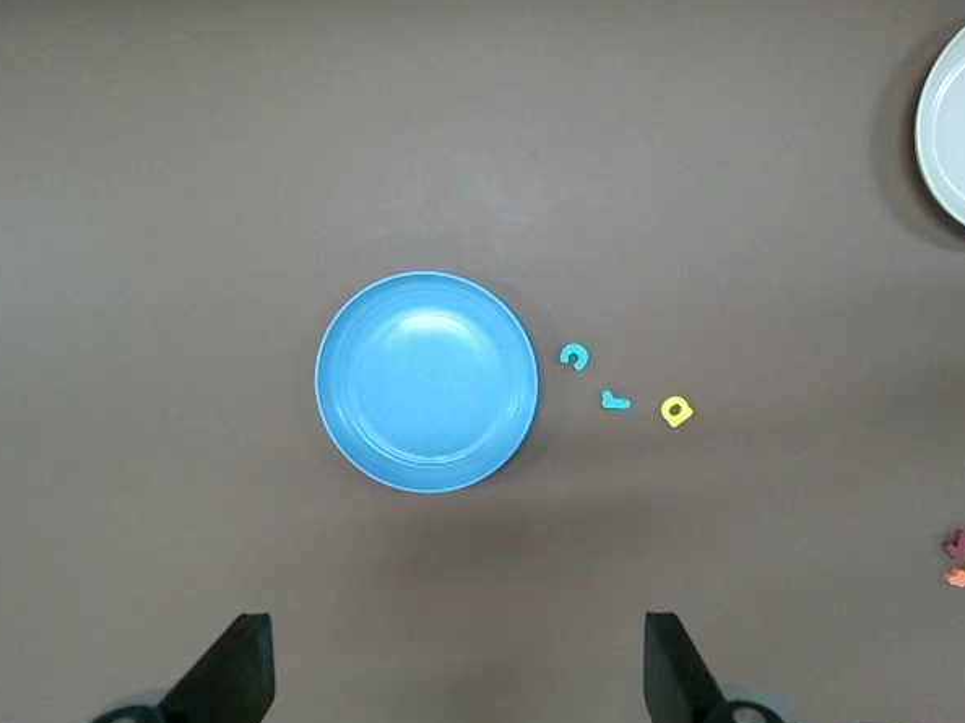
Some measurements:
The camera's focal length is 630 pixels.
Before approaching the blue plate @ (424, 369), the arm must first move 6.0 centimeters to the left and 4.3 centimeters up.
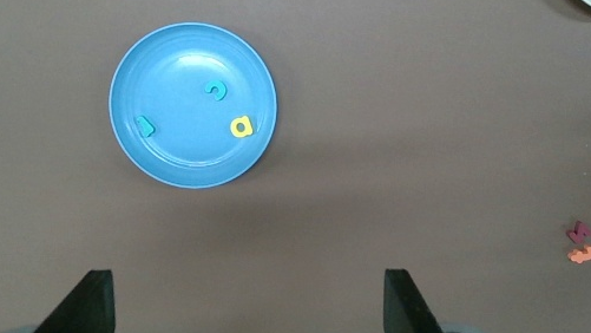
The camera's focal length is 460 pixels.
Before approaching the blue plate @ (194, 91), the arm must first move 9.5 centimeters to the left and 4.4 centimeters up.
